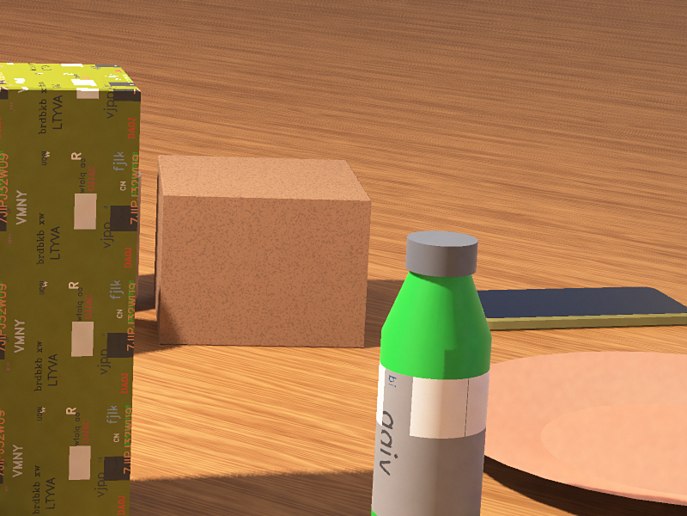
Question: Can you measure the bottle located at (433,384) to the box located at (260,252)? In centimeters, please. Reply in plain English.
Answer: 33.7 cm

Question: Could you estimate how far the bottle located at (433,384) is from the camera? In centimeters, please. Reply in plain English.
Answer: Roughly 85.8 cm.

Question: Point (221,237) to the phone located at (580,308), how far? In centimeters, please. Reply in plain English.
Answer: Straight line: 24.7 cm.

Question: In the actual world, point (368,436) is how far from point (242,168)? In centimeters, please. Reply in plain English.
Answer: Around 26.6 cm, point to point.

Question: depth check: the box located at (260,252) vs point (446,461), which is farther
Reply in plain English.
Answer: The box located at (260,252) lies farther out.

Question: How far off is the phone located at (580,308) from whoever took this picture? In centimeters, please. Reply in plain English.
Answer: About 128.6 cm from the camera.

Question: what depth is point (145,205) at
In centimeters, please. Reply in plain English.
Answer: Around 156.2 cm.

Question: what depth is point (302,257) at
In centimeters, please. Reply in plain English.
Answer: Roughly 118.4 cm from the viewpoint.

